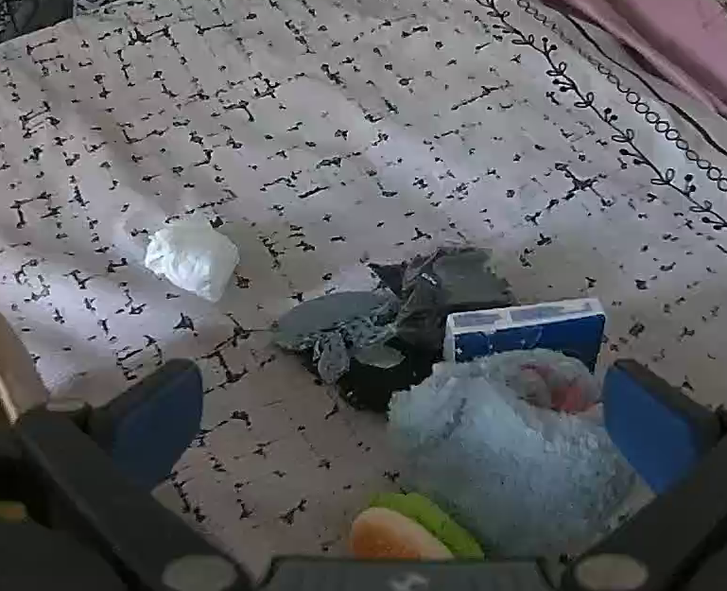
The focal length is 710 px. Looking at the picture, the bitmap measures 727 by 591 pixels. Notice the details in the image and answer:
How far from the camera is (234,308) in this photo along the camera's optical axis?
14.54 inches

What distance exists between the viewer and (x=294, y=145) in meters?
0.451

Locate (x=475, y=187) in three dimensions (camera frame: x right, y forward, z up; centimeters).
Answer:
(7.0, 43.4, 6.7)

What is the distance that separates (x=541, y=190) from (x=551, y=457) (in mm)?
229

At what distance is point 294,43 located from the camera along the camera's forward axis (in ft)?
1.648

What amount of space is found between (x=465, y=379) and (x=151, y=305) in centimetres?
17.6

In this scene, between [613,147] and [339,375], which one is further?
[613,147]

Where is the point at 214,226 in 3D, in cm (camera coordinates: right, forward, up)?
(-8.7, 40.5, 3.9)

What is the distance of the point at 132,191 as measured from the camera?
1.355 ft

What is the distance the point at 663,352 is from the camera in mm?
362

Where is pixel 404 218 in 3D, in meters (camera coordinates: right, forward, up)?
(0.024, 0.420, 0.046)

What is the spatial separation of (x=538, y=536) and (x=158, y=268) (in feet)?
0.764

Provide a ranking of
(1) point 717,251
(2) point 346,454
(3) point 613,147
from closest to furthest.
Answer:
(2) point 346,454, (1) point 717,251, (3) point 613,147

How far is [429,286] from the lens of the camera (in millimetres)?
334

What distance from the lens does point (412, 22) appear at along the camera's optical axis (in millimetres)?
514

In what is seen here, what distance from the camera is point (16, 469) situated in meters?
0.086

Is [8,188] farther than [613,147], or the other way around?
[613,147]

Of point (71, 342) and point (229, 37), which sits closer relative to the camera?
point (71, 342)

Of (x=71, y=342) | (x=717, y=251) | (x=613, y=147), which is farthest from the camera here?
(x=613, y=147)

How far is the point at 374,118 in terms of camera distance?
460mm

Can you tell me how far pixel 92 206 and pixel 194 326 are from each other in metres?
0.118

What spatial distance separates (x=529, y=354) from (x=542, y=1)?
0.428 metres

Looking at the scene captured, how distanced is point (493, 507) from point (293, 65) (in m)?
0.354
